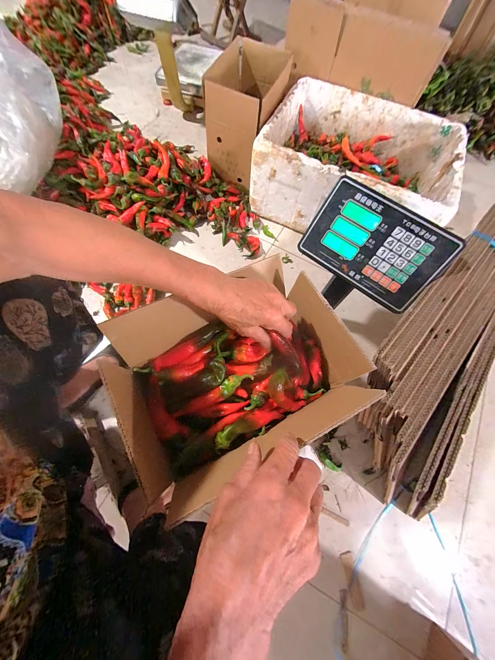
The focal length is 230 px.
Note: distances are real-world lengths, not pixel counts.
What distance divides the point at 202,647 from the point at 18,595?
233mm

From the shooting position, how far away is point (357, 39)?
0.695 metres

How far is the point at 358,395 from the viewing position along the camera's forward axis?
0.310m

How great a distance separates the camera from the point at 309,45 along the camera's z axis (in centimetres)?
76.9

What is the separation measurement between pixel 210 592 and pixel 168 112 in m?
1.602

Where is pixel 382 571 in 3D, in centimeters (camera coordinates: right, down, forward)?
(29.1, 52.2, 50.0)

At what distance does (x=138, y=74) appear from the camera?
1245 millimetres

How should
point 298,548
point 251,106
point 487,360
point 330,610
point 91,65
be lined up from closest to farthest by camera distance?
point 298,548 < point 487,360 < point 330,610 < point 251,106 < point 91,65

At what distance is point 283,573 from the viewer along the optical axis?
155 mm

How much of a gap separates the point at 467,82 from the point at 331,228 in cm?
131.0

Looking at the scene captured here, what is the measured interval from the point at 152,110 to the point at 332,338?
146.4 centimetres

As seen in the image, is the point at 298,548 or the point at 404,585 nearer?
the point at 298,548

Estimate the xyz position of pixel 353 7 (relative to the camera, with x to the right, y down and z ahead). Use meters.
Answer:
(0.301, -0.912, 0.654)

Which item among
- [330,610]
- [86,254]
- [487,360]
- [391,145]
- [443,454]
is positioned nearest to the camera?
[86,254]

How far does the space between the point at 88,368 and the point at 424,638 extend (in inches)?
35.06

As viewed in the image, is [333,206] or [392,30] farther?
[392,30]

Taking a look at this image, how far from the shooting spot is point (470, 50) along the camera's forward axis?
3.686 ft

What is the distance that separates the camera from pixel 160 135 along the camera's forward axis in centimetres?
108.2

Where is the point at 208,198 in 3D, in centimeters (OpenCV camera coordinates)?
(-14.9, -50.0, 88.3)

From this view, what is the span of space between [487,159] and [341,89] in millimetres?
778

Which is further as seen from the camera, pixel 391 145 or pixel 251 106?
pixel 391 145

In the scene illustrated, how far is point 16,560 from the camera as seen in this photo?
220mm

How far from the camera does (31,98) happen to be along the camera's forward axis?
2.508 ft
